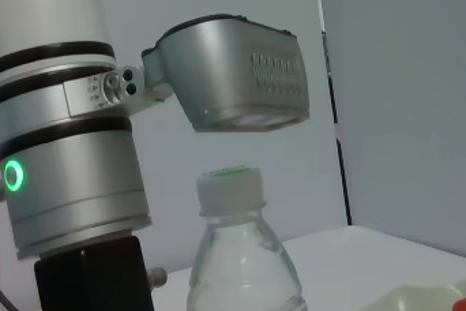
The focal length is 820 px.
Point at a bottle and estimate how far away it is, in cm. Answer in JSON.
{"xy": [247, 307], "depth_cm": 39.0}
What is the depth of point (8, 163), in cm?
34.4
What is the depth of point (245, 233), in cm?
40.2
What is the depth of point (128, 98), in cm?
35.1
